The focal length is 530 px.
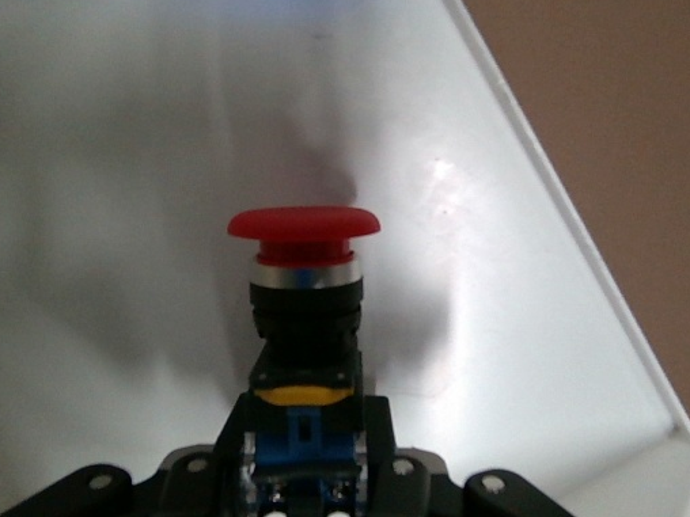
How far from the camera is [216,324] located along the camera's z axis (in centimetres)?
16.3

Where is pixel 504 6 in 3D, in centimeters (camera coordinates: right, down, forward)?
(8.7, -13.8, 28.0)

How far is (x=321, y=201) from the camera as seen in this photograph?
0.16 metres

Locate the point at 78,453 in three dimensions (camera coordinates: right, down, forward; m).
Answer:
(-0.084, 0.062, 0.169)

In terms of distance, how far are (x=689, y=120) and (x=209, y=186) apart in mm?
278

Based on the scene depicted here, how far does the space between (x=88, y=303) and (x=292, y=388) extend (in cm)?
7.7

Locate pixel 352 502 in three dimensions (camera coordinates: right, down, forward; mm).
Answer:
(2, 56, 123)

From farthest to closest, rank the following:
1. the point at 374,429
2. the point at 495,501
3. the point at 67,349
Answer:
the point at 67,349 > the point at 374,429 > the point at 495,501

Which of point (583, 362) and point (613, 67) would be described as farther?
point (613, 67)

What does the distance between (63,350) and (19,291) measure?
0.072 feet

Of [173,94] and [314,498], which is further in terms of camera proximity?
[173,94]

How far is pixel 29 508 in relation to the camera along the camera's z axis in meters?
0.10

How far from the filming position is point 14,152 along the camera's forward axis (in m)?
0.15

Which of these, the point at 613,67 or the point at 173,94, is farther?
the point at 613,67

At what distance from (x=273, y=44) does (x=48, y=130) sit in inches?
2.73

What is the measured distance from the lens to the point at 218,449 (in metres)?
0.13

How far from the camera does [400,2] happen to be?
146 mm

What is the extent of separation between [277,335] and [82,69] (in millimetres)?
94

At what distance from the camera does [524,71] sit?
0.29m

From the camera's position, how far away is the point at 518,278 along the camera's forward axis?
0.539 ft

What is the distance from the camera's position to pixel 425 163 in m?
0.16

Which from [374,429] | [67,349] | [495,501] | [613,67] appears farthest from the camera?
[613,67]

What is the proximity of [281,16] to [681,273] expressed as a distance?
0.921 feet
